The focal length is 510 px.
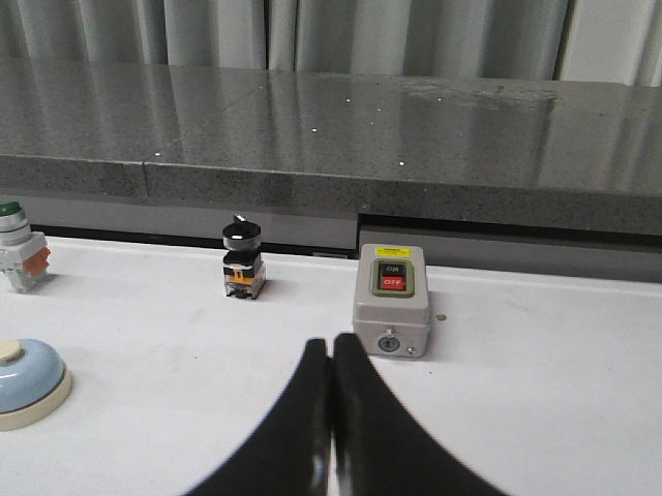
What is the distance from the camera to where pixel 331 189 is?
0.505m

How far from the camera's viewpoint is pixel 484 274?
52.0 cm

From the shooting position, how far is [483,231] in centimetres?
51.8

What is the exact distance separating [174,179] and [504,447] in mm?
387

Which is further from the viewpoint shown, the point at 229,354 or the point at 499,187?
the point at 499,187

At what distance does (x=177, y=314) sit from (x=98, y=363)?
0.076m

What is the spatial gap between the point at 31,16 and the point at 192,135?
30.72 inches

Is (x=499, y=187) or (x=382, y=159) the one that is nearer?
(x=499, y=187)

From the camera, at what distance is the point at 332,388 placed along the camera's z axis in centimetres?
8.9

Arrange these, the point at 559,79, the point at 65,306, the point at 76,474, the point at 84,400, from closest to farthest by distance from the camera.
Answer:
the point at 76,474
the point at 84,400
the point at 65,306
the point at 559,79

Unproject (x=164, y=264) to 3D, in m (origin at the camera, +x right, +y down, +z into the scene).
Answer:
(-0.168, 0.029, 0.527)

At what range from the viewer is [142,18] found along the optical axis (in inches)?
42.37

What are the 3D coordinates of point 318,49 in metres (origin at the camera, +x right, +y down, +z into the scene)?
(-0.020, -0.395, 1.079)

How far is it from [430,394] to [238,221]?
0.717 ft

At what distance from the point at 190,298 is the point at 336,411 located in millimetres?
405

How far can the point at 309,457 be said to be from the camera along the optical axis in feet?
0.224

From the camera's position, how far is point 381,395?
85mm

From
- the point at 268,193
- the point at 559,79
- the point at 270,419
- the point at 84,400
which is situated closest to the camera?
the point at 270,419

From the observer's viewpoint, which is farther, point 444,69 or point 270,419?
point 444,69

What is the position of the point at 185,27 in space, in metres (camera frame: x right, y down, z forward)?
(-0.300, -0.441, 1.083)

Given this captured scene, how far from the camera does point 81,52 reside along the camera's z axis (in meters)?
1.170

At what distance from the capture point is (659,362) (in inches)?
16.01

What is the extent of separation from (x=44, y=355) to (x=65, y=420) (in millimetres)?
46
